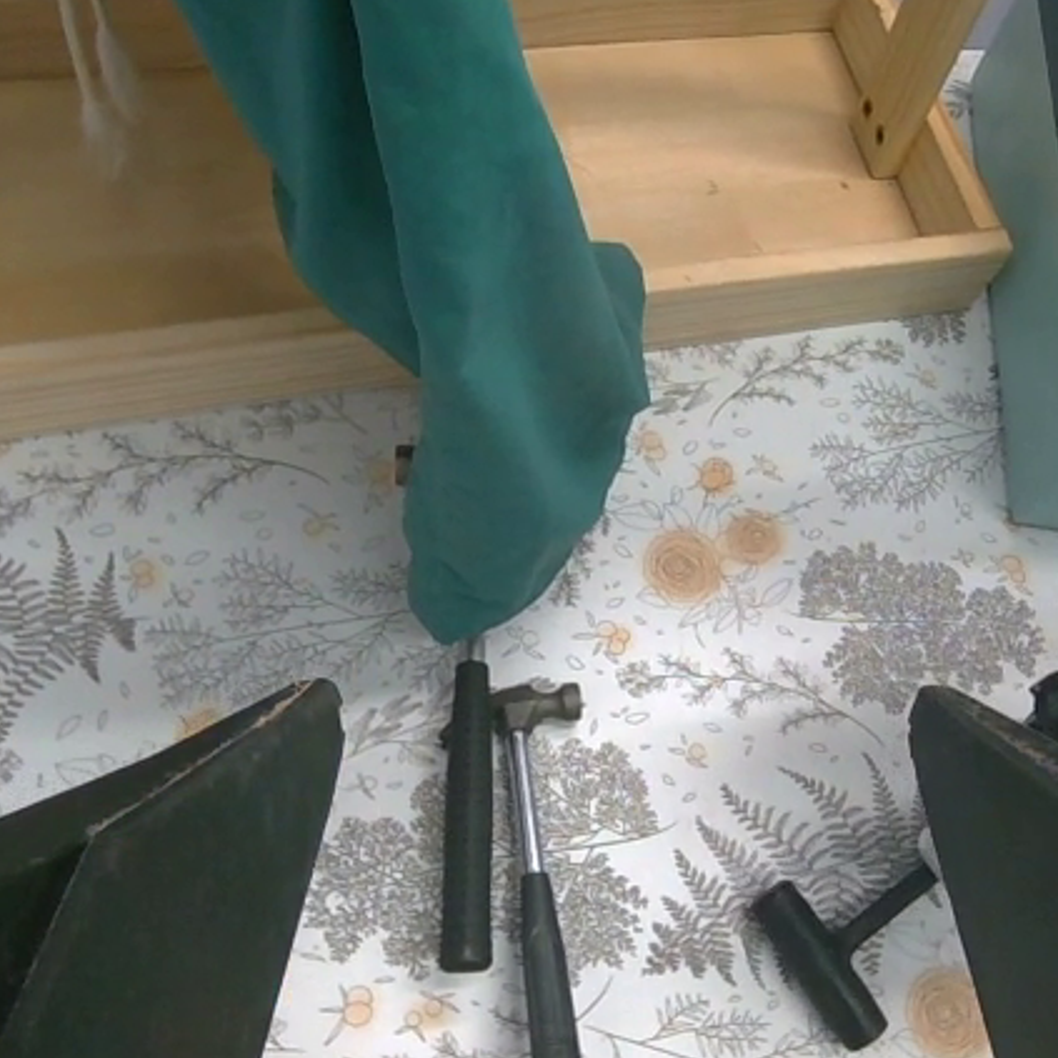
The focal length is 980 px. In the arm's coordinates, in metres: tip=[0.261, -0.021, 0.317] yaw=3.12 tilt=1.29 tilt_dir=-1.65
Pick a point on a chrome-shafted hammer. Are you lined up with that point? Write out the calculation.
Chrome-shafted hammer: pixel (529, 879)
Going straight down, the gripper lands at: (508, 902)
Offset right in the picture: about 0.006 m
Offset up in the picture: about 0.006 m
Picture right, in the arm's axes = (cos(yaw), sin(yaw)) = (cos(3.12), sin(3.12)) = (-1.000, 0.022)
Picture up, in the arm's axes = (-sin(yaw), cos(yaw)) = (-0.022, -1.000)
Move = offset right * picture right + offset up * picture up = 0.006 * (-1.000, 0.022) + 0.006 * (-0.022, -1.000) = (-0.006, -0.006) m
New position = tip + move = (0.261, -0.021) + (-0.006, -0.006) = (0.255, -0.027) m
Distance to move = sqrt((-0.006)^2 + (-0.006)^2) = 0.008 m
Lined up (within 0.02 m)? 0.008 < 0.02, so yes
